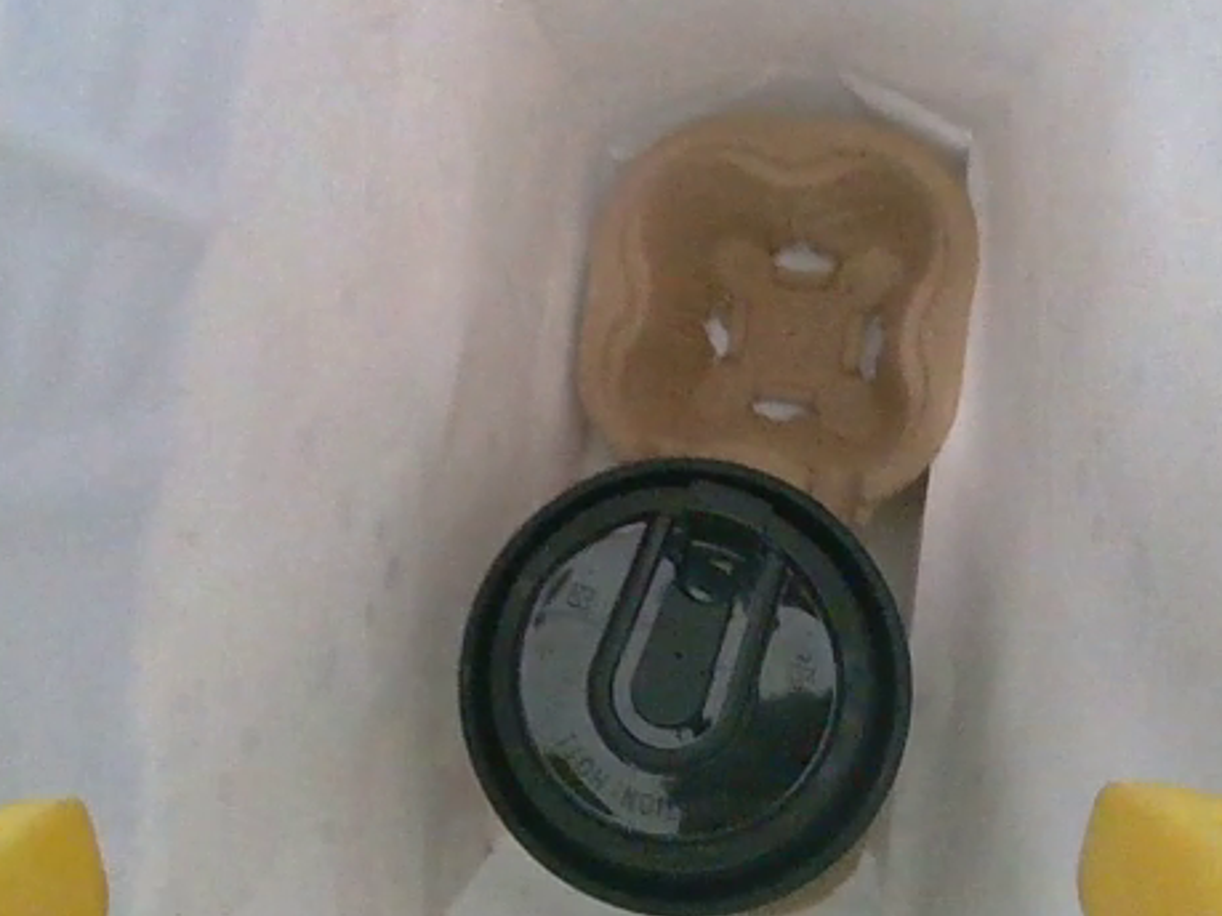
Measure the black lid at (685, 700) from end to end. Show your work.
Actual span ≈ 8.5 cm
Edges: (685, 461), (685, 914)
Span in the image = 914 - 461 = 453 px
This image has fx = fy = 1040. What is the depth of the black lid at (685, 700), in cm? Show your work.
Distance = focal length * actual span / span in the image = 1040 * 8.5 / 453 = 19.5 cm
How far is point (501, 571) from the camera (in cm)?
21.3
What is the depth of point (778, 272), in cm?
31.2
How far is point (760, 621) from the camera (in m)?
0.196
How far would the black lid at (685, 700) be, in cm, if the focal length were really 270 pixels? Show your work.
Distance = focal length * actual span / span in the image = 270 * 8.5 / 453 = 5.1 cm
